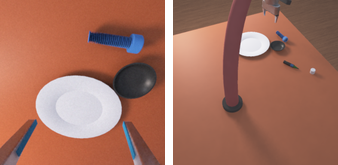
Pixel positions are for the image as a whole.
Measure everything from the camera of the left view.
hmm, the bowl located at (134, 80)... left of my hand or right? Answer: Right
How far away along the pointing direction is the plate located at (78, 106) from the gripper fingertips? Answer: 13 cm
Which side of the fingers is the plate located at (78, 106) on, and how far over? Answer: Left 2 cm
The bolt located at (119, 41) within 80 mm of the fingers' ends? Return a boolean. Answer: False
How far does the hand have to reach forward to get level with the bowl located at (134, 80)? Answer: 13 cm
